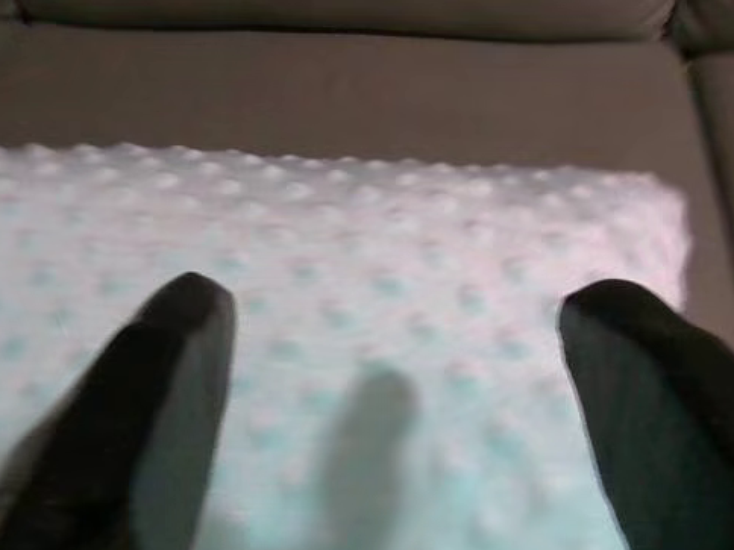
true distance the point at (719, 94) to the point at (328, 223): 340 mm
true distance the point at (345, 268) to the point at (172, 112): 294 mm
true distance the point at (592, 2) to the point at (669, 220): 268 mm
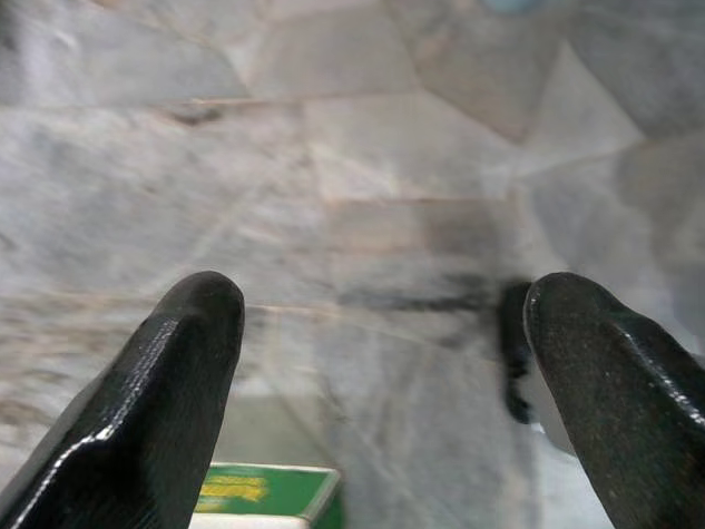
true distance the point at (160, 155) to the point at (238, 75): 185 mm
true distance the point at (237, 144) to the point at (101, 376): 702 mm
true distance the point at (626, 470) to the point at (606, 304): 27 mm
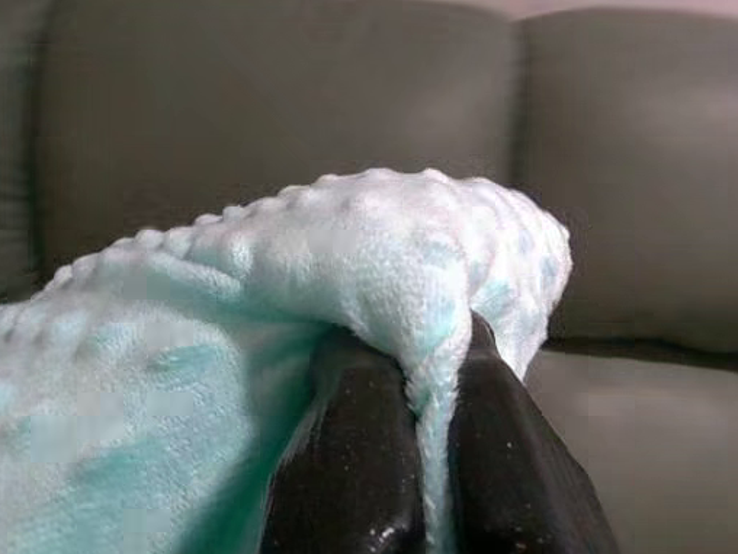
true distance the point at (410, 425) to the point at (202, 407): 42 mm
true distance the point at (390, 333) to the point at (134, 247): 95 mm
true distance the point at (455, 361) to the point at (496, 197): 80 mm
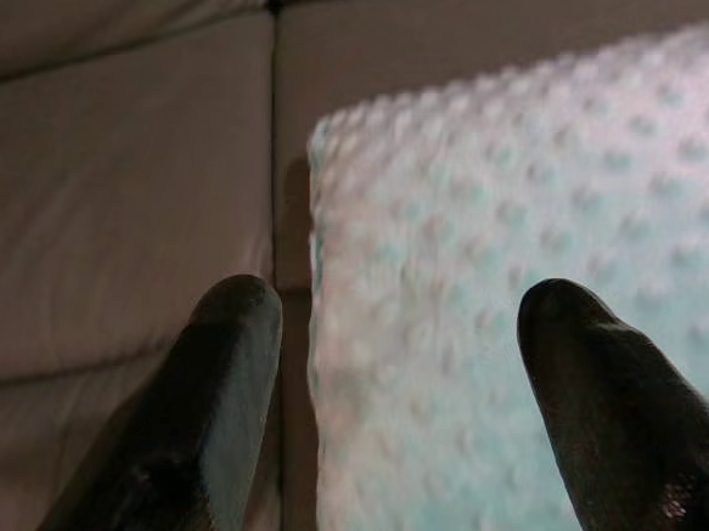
true distance the point at (463, 153) to the point at (179, 216): 220 mm
true distance the point at (133, 274) to the point at (214, 186): 86 mm
true distance the point at (575, 393) to the point at (339, 363): 171 mm
